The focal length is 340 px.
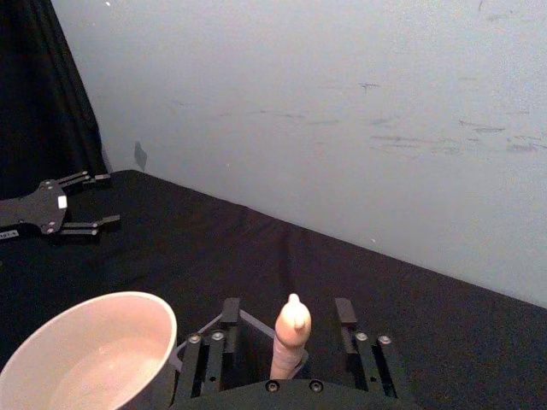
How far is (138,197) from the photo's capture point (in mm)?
718

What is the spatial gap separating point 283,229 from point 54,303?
329 mm

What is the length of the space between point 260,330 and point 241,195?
44.6 centimetres

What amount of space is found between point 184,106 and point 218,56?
14.4cm

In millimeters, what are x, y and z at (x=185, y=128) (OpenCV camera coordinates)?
(-168, -151, 660)

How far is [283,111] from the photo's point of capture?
1.586 ft

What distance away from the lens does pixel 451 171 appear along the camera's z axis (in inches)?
14.24

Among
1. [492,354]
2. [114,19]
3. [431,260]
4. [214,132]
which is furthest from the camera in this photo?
[114,19]

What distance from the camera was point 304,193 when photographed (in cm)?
52.0

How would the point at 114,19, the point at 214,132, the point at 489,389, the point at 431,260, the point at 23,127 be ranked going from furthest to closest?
the point at 23,127
the point at 114,19
the point at 214,132
the point at 431,260
the point at 489,389

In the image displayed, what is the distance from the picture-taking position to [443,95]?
33.7 centimetres

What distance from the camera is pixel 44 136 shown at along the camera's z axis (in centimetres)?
88.7

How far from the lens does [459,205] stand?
0.371 m

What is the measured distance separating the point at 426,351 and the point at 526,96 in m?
0.247

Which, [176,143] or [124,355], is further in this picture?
[176,143]

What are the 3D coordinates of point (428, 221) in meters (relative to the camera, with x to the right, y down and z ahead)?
(0.188, 0.020, 0.402)

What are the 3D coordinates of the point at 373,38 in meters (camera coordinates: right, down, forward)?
(0.110, -0.179, 0.360)

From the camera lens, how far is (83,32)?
77.2 cm

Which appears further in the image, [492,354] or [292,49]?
[292,49]

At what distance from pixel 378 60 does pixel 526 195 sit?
0.202m

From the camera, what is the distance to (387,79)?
368mm

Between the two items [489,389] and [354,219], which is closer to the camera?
[489,389]

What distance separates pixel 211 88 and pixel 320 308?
395mm
